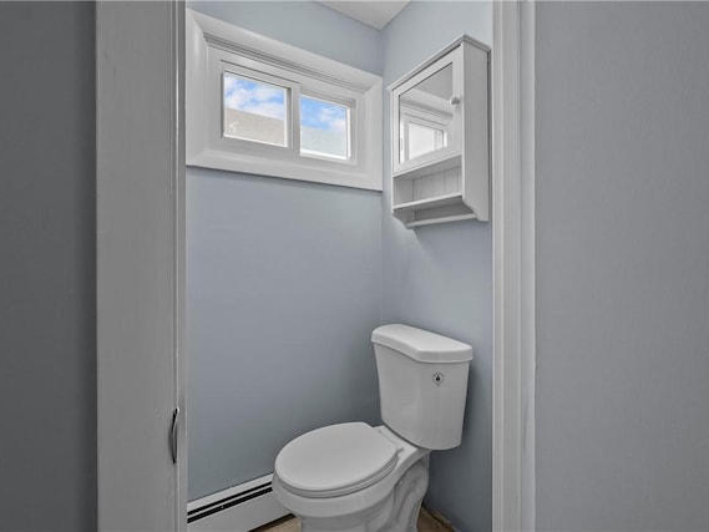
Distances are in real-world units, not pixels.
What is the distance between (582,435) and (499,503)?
30cm

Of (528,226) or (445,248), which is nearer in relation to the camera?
(528,226)

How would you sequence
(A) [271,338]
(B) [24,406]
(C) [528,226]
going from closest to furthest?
1. (B) [24,406]
2. (C) [528,226]
3. (A) [271,338]

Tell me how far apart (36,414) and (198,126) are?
1262mm

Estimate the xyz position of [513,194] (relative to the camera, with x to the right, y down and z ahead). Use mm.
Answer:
(345, -153, 798)

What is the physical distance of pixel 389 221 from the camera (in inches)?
69.6

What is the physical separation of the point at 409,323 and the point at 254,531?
1.03 metres

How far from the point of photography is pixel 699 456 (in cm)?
53

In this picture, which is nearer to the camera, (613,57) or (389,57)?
(613,57)

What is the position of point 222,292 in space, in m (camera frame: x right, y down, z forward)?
(-0.51, 0.10, 1.45)

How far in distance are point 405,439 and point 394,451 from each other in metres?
0.12

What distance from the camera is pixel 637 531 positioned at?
23.4 inches

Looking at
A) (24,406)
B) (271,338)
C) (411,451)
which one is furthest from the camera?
(271,338)

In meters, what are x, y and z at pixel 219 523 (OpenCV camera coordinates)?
(-0.50, 0.96, 1.40)

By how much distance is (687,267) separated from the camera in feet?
1.74

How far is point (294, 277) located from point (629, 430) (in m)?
1.24

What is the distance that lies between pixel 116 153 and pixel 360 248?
141 centimetres

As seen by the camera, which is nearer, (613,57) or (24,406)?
(24,406)

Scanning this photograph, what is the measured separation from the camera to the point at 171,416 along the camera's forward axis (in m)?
0.42

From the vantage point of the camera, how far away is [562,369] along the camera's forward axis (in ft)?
2.30

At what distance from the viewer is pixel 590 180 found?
2.12 feet

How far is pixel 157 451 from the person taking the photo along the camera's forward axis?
41cm

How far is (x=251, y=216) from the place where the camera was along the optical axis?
1504 millimetres
